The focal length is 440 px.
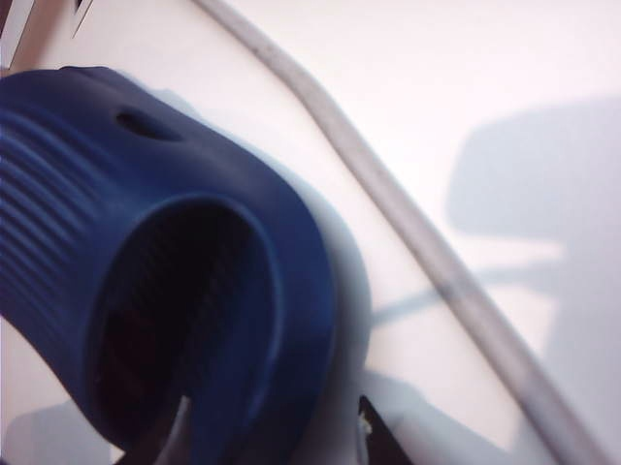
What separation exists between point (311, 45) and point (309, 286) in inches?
3.33

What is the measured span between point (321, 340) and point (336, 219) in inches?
1.61

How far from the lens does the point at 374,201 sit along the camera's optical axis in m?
0.121

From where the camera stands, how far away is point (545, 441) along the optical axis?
0.277 feet

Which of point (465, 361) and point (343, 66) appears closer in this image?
point (465, 361)

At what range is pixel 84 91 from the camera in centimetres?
14.0

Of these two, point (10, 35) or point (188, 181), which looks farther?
point (10, 35)

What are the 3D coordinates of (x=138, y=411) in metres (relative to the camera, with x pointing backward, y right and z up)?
(-0.132, -0.053, -0.054)

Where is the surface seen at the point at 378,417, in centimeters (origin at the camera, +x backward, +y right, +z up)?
(-8.9, 1.3, -3.7)

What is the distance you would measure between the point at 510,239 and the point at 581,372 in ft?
0.091

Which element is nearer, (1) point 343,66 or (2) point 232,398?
(2) point 232,398

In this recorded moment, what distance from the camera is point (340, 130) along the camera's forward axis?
0.418 feet

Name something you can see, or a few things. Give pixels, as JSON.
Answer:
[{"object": "grey cable", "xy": [408, 223]}]

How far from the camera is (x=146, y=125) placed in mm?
136

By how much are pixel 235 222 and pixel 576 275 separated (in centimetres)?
7.5

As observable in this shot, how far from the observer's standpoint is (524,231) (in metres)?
0.090

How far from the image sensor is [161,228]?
0.113 meters

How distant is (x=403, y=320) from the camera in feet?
0.362
